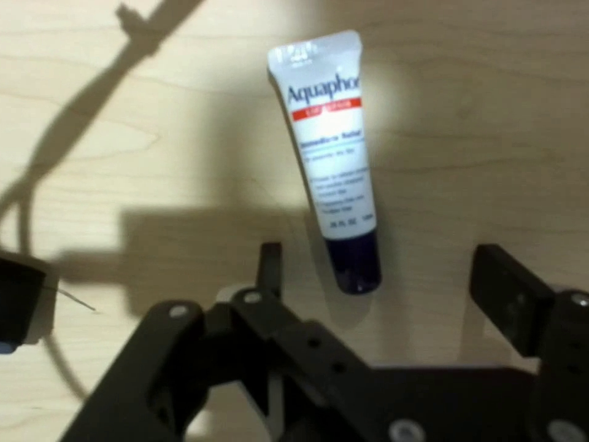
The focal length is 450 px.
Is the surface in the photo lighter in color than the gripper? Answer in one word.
Yes
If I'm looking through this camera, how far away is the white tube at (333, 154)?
5.6in
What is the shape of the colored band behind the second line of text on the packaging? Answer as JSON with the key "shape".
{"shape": "rectangle"}
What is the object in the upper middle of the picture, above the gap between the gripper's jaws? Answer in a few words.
A tube of Aquaphor lip balm
